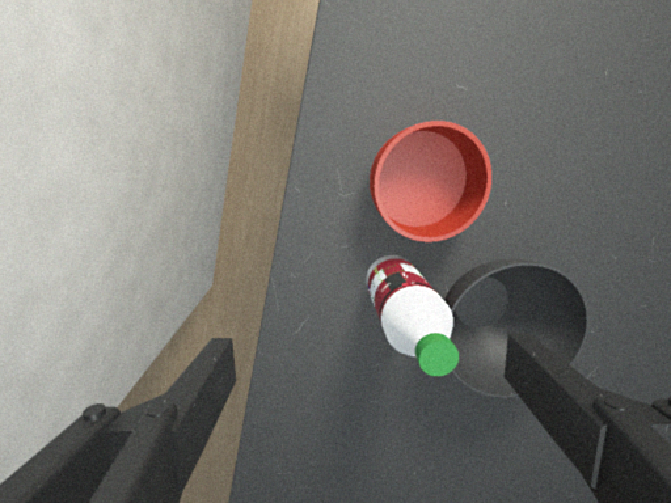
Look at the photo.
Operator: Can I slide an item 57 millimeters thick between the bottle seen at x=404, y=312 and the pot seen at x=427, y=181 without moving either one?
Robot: no
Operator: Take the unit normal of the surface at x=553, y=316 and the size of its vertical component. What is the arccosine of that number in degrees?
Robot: about 66 deg
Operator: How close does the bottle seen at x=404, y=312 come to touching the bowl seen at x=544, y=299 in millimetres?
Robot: about 12 millimeters
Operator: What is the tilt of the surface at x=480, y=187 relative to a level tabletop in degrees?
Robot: about 87 deg
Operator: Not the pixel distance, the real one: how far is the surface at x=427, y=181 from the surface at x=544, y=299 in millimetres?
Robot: about 194 millimeters
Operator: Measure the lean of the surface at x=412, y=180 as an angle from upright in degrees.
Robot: about 90 deg
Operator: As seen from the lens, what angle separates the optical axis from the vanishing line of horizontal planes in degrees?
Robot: about 74 deg
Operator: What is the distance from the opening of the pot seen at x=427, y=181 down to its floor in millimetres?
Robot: about 48 millimeters
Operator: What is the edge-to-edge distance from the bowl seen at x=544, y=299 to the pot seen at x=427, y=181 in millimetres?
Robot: about 43 millimeters
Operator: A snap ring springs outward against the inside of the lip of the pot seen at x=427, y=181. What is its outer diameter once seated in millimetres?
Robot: about 109 millimeters
